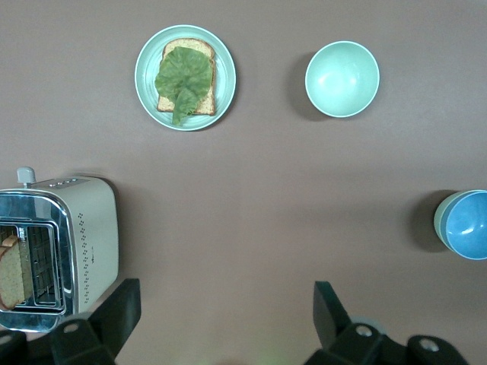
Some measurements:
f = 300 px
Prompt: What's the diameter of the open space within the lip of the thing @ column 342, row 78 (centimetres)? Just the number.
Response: 12.5

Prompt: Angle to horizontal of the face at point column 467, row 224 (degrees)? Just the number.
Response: 14

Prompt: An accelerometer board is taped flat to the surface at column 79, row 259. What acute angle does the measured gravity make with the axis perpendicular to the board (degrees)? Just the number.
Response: 86

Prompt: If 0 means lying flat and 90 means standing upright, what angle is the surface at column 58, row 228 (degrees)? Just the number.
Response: 5

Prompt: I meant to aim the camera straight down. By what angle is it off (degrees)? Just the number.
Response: 9

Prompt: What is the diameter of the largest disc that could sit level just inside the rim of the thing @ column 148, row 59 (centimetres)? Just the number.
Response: 18.7

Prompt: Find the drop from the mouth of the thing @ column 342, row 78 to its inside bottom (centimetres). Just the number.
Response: 4.5

